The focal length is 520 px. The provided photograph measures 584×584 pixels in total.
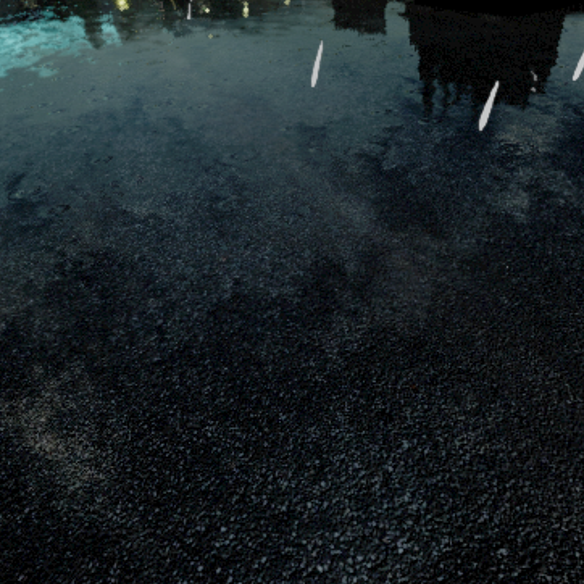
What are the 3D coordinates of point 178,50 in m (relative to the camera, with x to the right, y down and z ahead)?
(-1.53, -3.25, 7.44)

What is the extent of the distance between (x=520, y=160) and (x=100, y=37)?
28.4 feet

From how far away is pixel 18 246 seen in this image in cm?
284

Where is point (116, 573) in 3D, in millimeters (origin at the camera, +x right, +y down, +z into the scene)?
(-423, 685, 1214)

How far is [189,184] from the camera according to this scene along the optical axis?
3.28 meters

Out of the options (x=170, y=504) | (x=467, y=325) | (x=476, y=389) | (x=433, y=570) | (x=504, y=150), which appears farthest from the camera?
(x=504, y=150)

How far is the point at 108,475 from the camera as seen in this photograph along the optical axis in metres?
1.47

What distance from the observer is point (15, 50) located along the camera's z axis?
9266 mm

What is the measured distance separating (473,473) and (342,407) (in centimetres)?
43

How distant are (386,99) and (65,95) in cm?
356

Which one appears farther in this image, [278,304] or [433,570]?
[278,304]

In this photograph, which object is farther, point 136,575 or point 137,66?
point 137,66

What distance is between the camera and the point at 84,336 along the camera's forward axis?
2.07m

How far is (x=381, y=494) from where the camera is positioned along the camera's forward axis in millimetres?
1297

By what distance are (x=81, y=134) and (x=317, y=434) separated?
391 centimetres

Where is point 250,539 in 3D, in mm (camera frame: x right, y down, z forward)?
(-101, 619, 1241)

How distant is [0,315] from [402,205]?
76.5 inches

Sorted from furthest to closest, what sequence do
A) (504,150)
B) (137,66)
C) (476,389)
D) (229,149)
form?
(137,66) > (229,149) > (504,150) > (476,389)

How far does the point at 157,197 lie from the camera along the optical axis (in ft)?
10.4

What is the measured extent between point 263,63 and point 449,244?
4.55m

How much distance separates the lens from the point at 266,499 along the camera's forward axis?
1.33m

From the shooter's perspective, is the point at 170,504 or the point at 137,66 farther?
the point at 137,66

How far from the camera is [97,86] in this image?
6.07 meters
